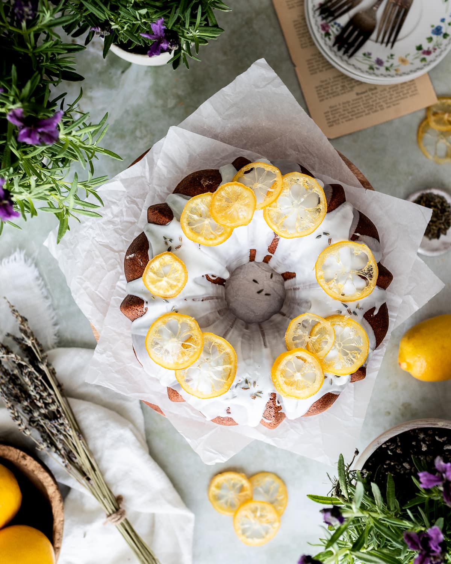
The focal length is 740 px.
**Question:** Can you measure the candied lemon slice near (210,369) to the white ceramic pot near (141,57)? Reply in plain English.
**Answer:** Straight-line distance, the candied lemon slice near (210,369) to the white ceramic pot near (141,57): 0.306 m.

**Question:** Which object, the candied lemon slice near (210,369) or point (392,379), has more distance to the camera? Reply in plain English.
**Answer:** Out of the candied lemon slice near (210,369) and point (392,379), the one further from the camera is point (392,379).

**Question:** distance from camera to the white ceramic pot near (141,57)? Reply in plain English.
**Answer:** The depth of the white ceramic pot near (141,57) is 0.707 m.

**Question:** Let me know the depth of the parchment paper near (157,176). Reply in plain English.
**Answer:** The camera is separated from the parchment paper near (157,176) by 0.695 m.

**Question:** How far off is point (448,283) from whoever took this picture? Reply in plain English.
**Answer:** From the viewpoint of this photo, point (448,283) is 0.782 m away.

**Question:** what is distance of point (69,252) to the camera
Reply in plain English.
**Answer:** Measured from the camera, point (69,252) is 0.710 m away.

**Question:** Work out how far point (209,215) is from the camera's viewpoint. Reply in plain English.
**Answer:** The camera is separated from point (209,215) by 0.628 m.

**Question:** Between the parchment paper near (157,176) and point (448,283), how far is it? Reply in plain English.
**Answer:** Straight-line distance, point (448,283) to the parchment paper near (157,176): 0.327 m.

